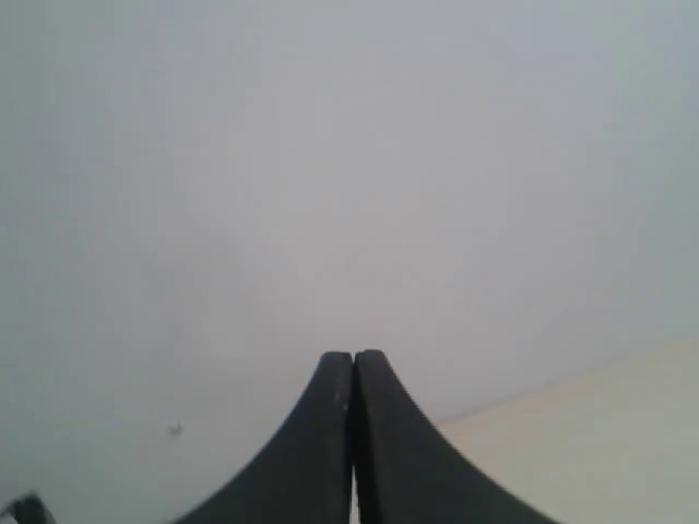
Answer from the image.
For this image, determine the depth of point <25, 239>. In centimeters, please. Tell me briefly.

58.6 cm or so.

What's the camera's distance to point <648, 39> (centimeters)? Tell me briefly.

I'd say 57.6 cm.

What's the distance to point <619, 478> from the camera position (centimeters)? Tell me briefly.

It's about 46.5 cm away.

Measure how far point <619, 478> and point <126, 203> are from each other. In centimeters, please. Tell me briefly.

I get 53.7 cm.

